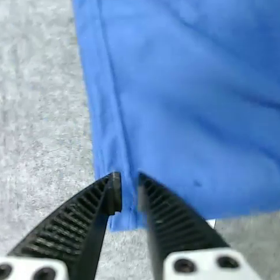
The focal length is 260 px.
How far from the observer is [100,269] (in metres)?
0.20

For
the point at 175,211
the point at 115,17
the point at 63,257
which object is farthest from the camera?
the point at 115,17

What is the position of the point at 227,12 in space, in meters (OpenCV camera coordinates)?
(0.058, -0.085, 0.178)

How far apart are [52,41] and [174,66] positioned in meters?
0.09

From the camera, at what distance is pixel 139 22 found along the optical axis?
179 mm

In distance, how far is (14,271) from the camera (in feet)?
0.23

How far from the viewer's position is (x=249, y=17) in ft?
0.58

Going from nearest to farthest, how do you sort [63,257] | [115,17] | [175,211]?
1. [63,257]
2. [175,211]
3. [115,17]

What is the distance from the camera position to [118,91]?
18.4 cm

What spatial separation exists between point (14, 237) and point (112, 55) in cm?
15.6

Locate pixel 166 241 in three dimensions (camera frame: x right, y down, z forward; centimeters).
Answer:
(0.8, 3.2, 8.5)

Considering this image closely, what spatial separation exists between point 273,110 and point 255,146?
2.7cm

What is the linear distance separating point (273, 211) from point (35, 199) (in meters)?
0.17

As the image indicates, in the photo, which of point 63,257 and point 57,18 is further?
point 57,18

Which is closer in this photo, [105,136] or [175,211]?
[175,211]

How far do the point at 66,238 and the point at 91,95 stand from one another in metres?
0.12

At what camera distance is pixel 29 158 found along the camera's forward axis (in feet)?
0.64

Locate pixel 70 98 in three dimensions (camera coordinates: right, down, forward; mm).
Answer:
(-49, -30, 187)

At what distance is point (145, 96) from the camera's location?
184mm

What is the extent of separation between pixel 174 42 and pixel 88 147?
0.312ft

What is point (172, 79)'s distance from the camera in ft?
0.60

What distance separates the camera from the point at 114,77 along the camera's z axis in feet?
0.60

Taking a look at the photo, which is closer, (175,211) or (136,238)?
(175,211)
